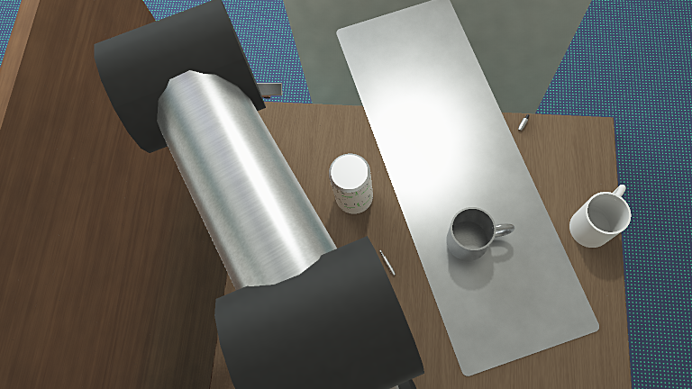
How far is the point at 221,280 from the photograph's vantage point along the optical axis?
1.296 m

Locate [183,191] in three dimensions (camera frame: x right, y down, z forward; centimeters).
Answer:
(-29.2, -0.6, 105.0)

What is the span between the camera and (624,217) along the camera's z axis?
90.3 cm

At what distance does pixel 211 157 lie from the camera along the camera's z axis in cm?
41.0

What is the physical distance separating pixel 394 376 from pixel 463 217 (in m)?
0.640

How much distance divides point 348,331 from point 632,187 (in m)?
1.587

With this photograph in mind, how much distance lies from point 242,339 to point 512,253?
2.350 ft

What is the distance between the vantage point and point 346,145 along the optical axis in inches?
41.69

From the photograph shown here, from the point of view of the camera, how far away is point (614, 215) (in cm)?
94.2

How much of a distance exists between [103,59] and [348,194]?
51.1cm

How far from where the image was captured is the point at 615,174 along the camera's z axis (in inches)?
39.38

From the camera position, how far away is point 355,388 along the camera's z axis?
346 mm

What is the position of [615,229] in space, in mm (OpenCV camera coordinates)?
(442, 57, 935)

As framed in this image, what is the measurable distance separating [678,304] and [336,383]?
5.048ft

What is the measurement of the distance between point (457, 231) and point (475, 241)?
34 mm

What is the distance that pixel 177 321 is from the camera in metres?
1.054

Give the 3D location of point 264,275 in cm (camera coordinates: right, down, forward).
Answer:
(-5.2, 5.1, 36.8)

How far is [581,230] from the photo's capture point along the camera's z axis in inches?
36.51
